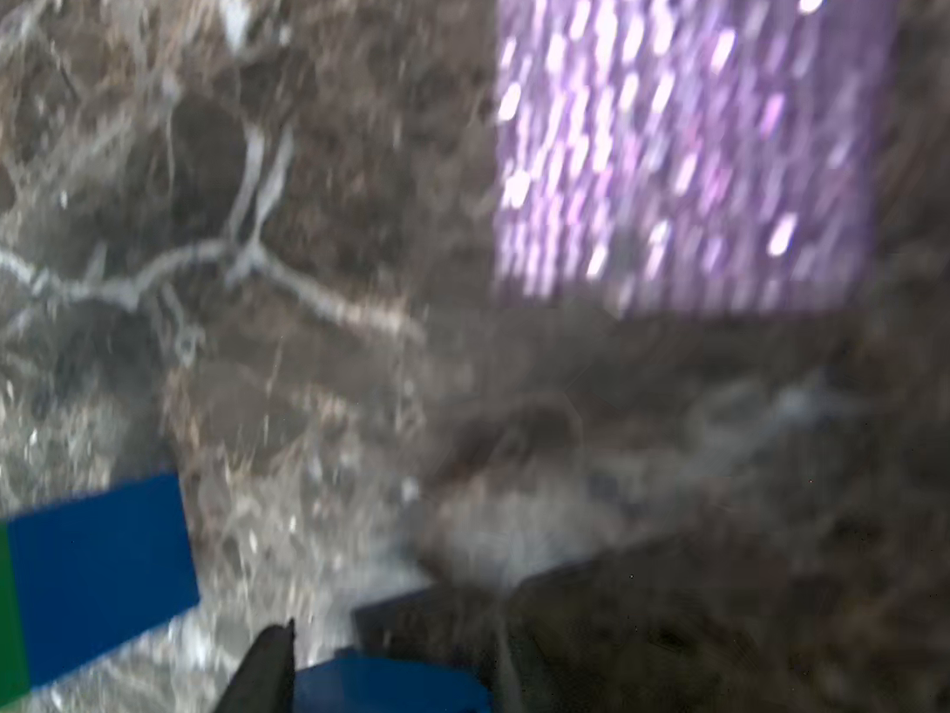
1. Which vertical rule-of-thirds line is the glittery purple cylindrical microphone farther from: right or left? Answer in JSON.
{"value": "left"}
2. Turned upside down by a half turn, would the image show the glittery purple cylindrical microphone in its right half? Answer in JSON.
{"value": "no"}
